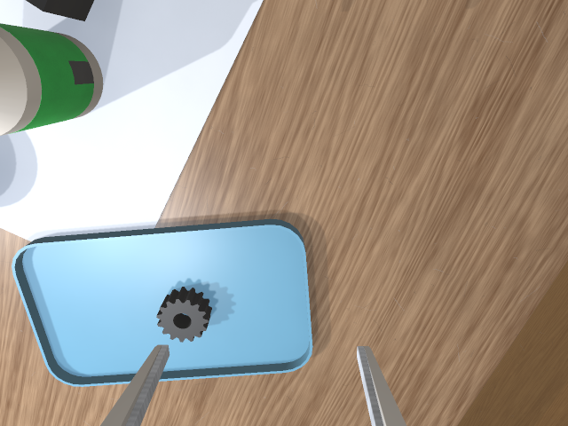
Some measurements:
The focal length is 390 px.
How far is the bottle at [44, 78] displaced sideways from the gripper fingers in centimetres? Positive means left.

+12.7

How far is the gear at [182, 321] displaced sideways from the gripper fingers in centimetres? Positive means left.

+8.5

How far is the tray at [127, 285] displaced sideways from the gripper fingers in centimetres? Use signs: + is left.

+13.3

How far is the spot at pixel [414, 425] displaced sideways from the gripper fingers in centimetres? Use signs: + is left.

-13.7

